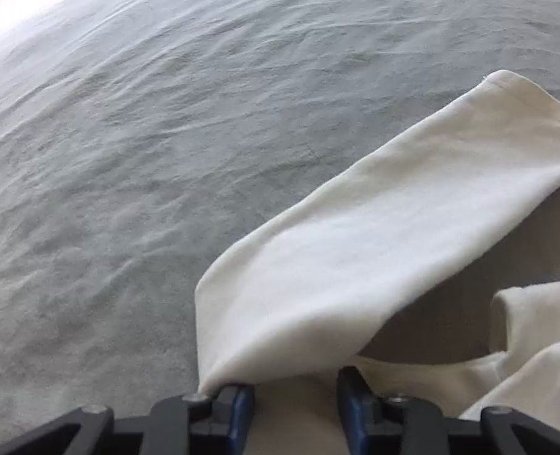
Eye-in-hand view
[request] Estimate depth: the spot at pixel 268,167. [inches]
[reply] Its depth is about 10.0 inches.
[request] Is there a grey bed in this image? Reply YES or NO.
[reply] YES
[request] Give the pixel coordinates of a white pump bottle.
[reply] No white pump bottle in view, so I can't say.
